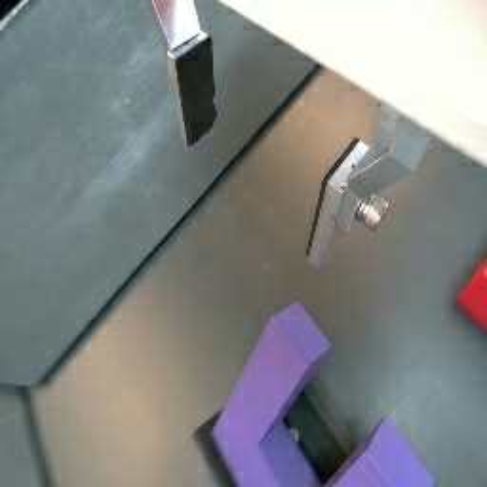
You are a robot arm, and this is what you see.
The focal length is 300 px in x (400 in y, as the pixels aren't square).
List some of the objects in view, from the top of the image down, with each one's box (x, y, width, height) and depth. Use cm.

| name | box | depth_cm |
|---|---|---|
| red block | [458, 261, 29, 70] | 21.6 |
| purple U-shaped block | [213, 304, 221, 183] | 19.9 |

